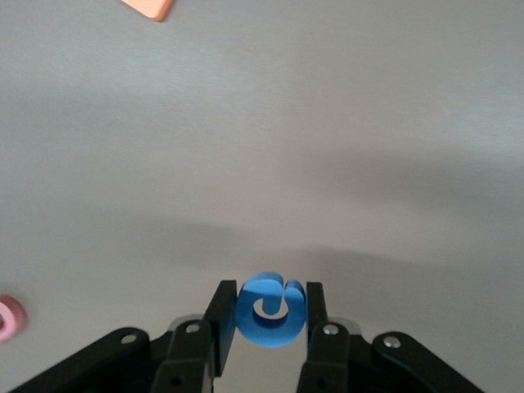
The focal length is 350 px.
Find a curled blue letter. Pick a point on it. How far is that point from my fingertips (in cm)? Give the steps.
Where the fingertips would meet: at (270, 312), depth ≈ 16.4 cm
Curled blue letter: at (270, 333), depth ≈ 15.0 cm
Ahead = object depth - fingertip depth = 15.0 - 16.4 = -1.4 cm
Right of the fingertips ≈ 0.1 cm
Down from the fingertips ≈ 0.4 cm
Total distance = √(ahead² + right² + down²) = √((-1.4)² + 0.1² + 0.4²) = 1.5 cm
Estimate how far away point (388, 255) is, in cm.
23.0
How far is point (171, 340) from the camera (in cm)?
11.3
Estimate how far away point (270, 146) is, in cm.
22.3
